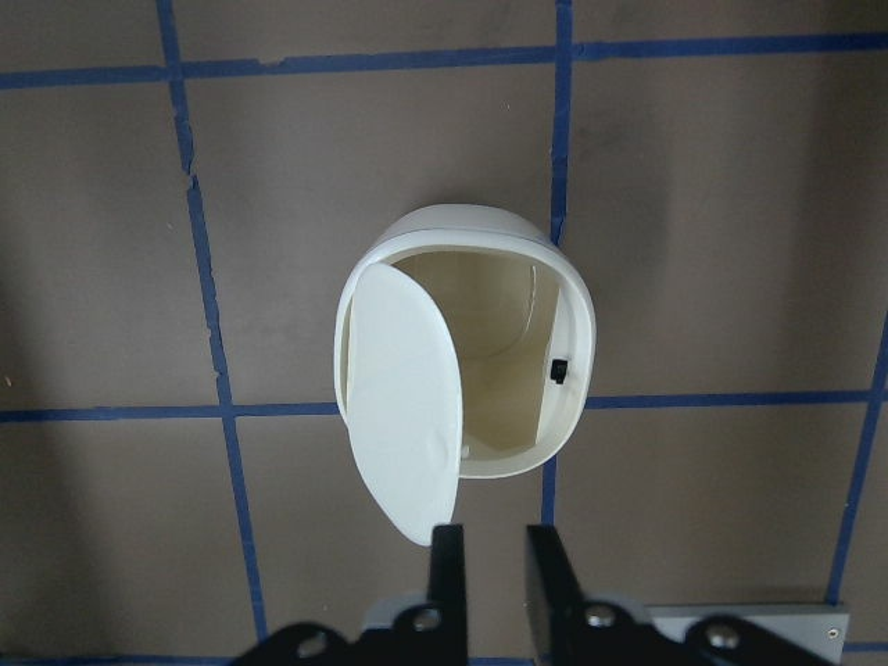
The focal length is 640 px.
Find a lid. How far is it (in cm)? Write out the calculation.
Position in the image: (403, 389)
Endpoints: (403, 274), (403, 532)
Apparent size = 532 - 274 = 258 px
Real size ≈ 11.1 cm
Distance = focal length · real size / apparent size = 640 · 11.1 / 258 = 27.5 cm
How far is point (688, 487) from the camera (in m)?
0.497
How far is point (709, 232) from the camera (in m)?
0.429
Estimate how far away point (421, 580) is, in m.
0.532
